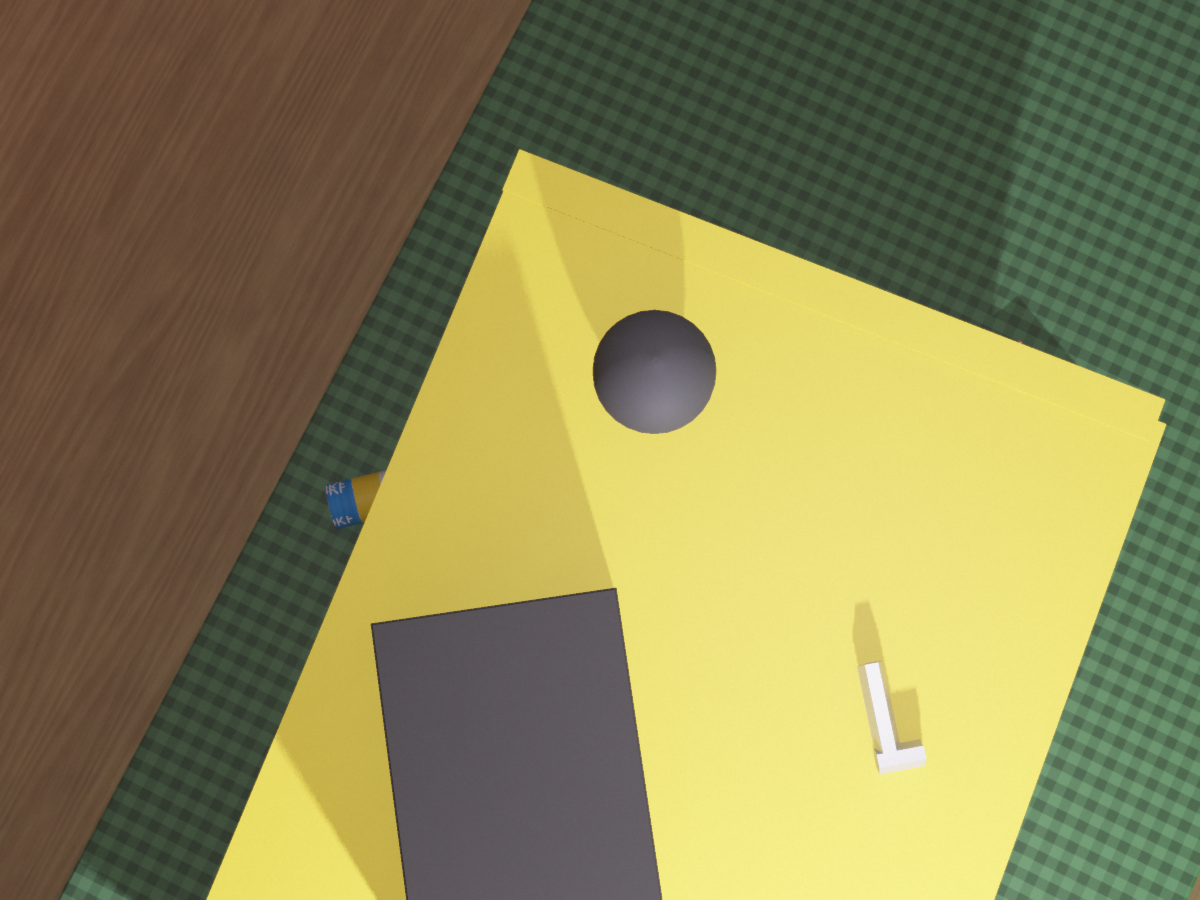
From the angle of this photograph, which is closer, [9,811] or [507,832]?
[507,832]

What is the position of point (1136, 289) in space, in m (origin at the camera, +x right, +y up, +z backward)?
(0.312, 0.093, -1.109)

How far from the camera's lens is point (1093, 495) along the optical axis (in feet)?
2.278

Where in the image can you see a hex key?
[885, 723]

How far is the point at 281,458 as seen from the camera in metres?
1.705

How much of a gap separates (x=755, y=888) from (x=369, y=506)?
17.75 inches

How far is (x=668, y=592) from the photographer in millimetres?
690

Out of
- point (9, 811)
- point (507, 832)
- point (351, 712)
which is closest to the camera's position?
point (507, 832)

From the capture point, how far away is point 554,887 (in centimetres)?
63.9

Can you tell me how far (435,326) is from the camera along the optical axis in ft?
3.630

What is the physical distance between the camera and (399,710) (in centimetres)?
64.7

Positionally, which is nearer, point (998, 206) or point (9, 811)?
point (998, 206)

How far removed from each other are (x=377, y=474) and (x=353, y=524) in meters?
0.031

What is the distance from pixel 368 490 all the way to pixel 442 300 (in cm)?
12.3

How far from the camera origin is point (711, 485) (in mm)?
695

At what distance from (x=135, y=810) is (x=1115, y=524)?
61.0 centimetres

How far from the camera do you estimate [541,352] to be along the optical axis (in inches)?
27.64

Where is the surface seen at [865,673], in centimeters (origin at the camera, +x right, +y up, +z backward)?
(9.4, -7.9, -67.8)
